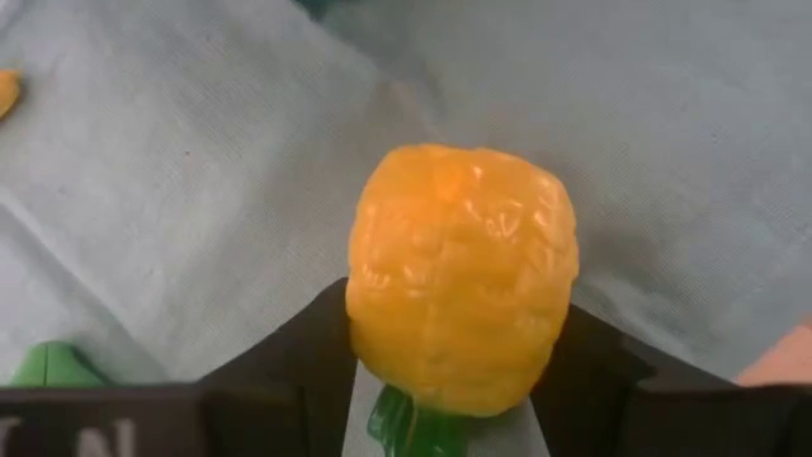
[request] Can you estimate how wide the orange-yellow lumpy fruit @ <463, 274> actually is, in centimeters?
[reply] 4.2 centimeters
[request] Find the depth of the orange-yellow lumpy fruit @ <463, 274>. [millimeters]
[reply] 68 millimeters
